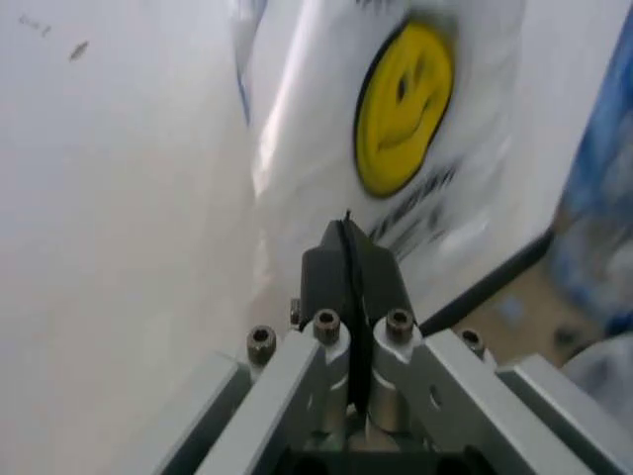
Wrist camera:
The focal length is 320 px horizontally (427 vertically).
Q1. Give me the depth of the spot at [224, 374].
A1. around 7.4cm

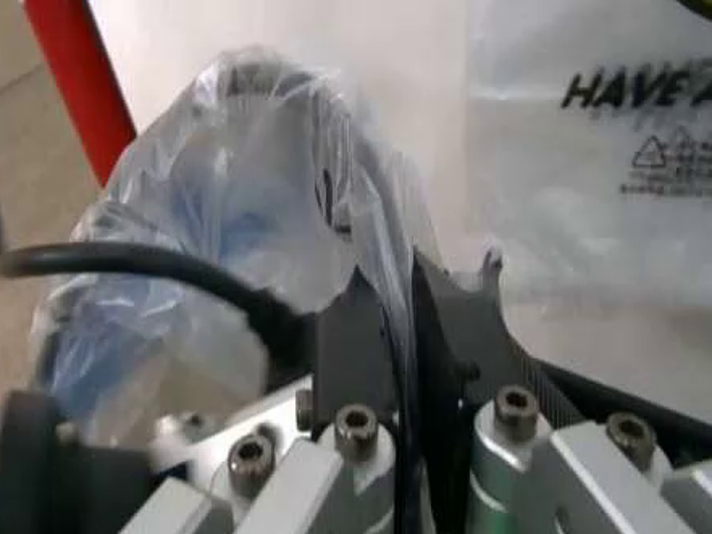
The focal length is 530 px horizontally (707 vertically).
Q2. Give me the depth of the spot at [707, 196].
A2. around 31.0cm

